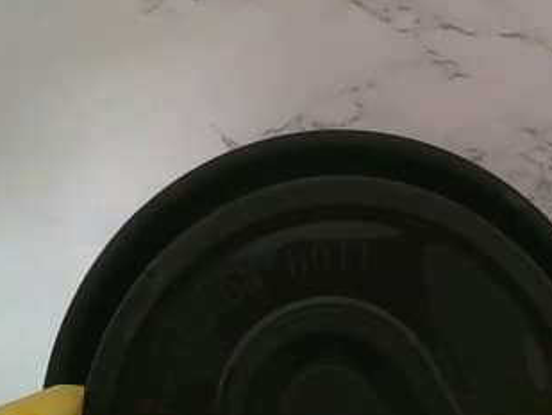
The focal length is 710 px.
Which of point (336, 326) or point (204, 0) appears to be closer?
point (336, 326)

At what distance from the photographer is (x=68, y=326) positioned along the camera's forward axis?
0.10 m

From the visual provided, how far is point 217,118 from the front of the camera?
0.645 feet

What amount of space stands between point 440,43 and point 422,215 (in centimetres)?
9.8

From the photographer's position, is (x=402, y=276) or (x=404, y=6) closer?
(x=402, y=276)

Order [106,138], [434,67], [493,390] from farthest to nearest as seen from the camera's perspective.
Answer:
[106,138]
[434,67]
[493,390]

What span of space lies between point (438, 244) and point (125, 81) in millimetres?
134

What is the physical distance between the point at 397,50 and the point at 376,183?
0.10 meters

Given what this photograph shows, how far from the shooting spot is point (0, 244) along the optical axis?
0.702 ft

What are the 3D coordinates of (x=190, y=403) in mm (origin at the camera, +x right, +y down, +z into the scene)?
(-11, 26, 95)

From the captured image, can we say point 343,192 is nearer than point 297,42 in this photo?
Yes

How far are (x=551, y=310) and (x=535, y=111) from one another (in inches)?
3.67

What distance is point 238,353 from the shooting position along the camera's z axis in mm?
94

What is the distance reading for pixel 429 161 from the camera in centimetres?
10.6

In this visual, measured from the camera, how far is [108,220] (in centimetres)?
20.5

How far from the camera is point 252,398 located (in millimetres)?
94

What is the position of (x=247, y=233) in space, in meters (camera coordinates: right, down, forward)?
(-0.004, 0.003, 0.097)

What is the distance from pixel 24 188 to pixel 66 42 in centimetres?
4.5

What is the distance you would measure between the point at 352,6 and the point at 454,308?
0.378 ft

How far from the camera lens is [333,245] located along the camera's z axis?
9.6cm

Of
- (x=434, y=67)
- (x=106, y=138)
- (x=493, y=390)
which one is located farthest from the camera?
(x=106, y=138)

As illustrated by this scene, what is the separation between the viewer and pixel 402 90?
7.18 inches

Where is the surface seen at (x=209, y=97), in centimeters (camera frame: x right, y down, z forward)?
(-1.8, -3.1, 19.7)
